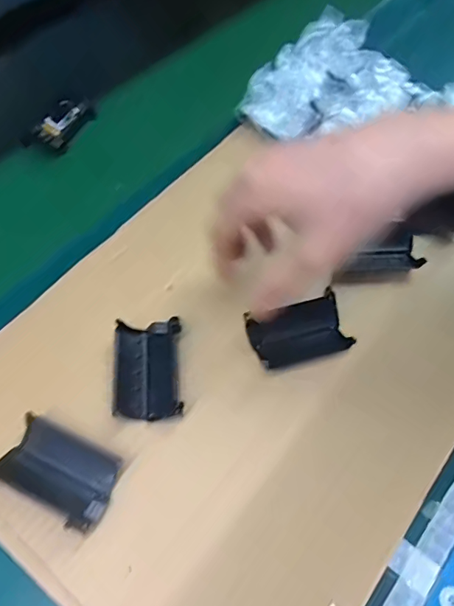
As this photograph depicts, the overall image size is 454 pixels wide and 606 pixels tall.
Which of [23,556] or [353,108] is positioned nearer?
[23,556]

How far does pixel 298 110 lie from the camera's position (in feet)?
1.47

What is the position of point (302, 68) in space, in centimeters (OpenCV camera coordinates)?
(7.4, -23.0, 47.1)

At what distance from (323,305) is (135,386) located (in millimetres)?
153

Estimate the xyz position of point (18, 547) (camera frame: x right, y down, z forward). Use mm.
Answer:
(-123, 144, 283)

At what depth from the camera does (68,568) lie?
0.909 feet

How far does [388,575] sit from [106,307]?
0.27 meters

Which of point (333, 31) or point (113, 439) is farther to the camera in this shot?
point (333, 31)

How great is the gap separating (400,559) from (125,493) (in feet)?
0.58

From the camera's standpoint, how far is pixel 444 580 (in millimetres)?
387

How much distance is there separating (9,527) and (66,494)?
0.04 m

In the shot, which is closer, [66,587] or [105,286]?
[66,587]

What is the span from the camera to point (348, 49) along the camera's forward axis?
0.49 metres

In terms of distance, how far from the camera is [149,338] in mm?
347

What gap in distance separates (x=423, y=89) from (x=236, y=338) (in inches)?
12.96

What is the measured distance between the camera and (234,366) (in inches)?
13.69

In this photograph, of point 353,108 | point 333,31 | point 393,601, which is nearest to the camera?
point 393,601

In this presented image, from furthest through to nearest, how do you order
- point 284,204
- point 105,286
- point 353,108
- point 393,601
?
1. point 353,108
2. point 105,286
3. point 393,601
4. point 284,204

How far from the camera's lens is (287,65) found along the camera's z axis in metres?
0.48

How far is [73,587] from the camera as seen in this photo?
10.75 inches

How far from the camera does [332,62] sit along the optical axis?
0.48 metres

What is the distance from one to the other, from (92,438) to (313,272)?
0.19 meters

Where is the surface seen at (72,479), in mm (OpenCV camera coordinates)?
(-97, 111, 300)
